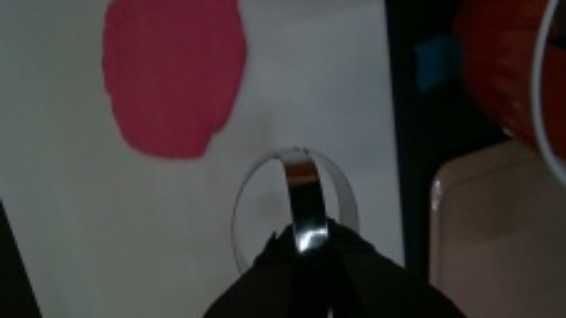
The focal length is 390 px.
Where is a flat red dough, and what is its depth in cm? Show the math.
Pixel: (172, 60)
Endpoints: (103, 63), (244, 63)
Size in the image = 244 - 103 = 141 px
Physical size ~ 9.2 cm
Depth = focal length * physical size / size in the image = 390 * 9.2 / 141 = 25.4 cm
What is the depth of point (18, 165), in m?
0.261
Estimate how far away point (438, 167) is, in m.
0.289
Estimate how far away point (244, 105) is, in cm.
26.6
